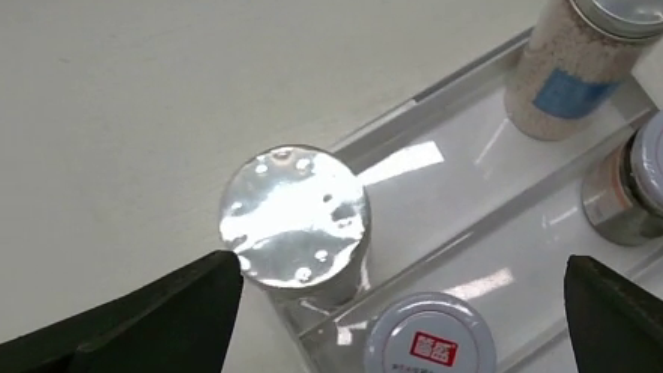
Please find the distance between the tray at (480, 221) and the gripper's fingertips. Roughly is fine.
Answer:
It measures 24 cm.
